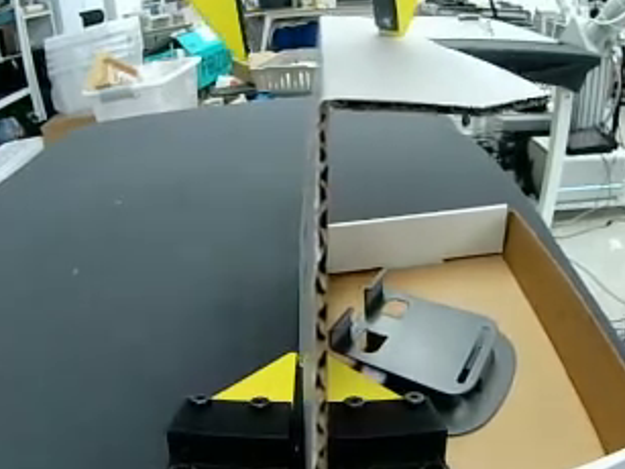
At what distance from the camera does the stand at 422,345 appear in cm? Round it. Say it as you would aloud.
twenty-two centimetres

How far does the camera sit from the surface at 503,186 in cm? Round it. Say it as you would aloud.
thirty-eight centimetres

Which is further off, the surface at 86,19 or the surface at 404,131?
the surface at 86,19

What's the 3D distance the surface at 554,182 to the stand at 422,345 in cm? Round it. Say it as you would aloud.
one hundred forty-nine centimetres

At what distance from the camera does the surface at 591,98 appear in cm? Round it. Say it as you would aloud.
one hundred fifty-five centimetres

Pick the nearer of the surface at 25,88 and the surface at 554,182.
the surface at 554,182

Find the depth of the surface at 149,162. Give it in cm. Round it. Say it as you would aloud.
fifty-one centimetres

